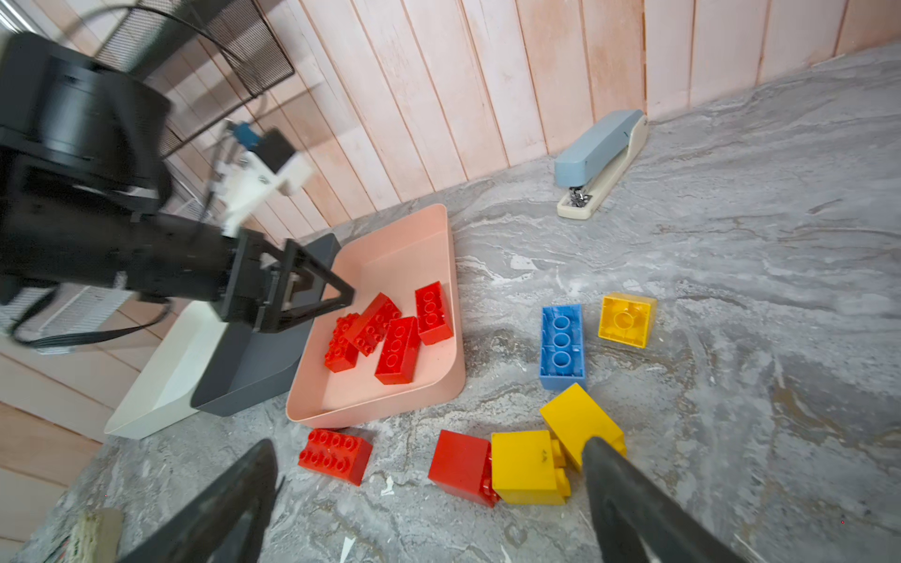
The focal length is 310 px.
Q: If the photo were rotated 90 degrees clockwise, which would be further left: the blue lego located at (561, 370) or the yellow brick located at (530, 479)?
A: the yellow brick
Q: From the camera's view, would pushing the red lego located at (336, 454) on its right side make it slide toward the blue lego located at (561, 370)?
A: no
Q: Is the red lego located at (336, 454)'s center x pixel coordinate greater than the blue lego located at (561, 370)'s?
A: no
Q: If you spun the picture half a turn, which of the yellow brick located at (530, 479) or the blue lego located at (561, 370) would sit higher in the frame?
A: the yellow brick
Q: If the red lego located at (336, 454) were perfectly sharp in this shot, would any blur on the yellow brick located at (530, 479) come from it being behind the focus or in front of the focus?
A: in front of the focus
